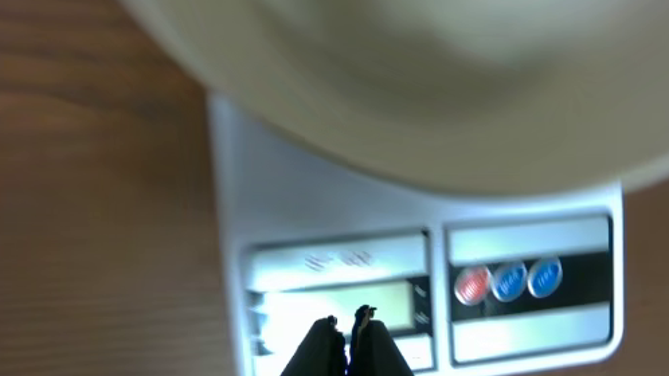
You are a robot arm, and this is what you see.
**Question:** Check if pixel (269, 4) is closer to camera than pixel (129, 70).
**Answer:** Yes

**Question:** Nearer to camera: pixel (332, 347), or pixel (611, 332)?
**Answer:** Pixel (332, 347)

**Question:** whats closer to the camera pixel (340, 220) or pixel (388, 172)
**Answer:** Pixel (388, 172)

